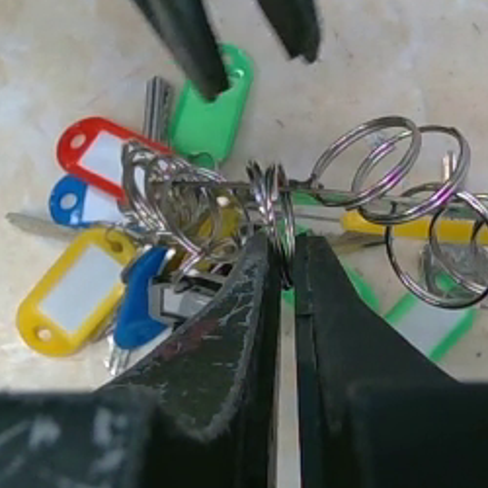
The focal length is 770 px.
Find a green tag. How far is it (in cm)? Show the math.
Position in the image: (205, 123)
Opposite edges: (179, 93), (243, 113)
Span in the image = √((243 - 179)² + (113 - 93)²) = 67 px
Physical span ≈ 2.3 cm
Depth = focal length × physical span / span in the image = 770 × 2.3 / 67 = 26.4 cm
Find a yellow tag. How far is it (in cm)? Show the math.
Position in the image: (67, 309)
Opposite edges: (33, 349), (126, 239)
Span in the image = √((126 - 33)² + (349 - 239)²) = 144 px
Physical span ≈ 4.3 cm
Depth = focal length × physical span / span in the image = 770 × 4.3 / 144 = 23.0 cm
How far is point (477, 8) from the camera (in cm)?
29.5
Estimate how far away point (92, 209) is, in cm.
25.0
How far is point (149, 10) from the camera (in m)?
0.140
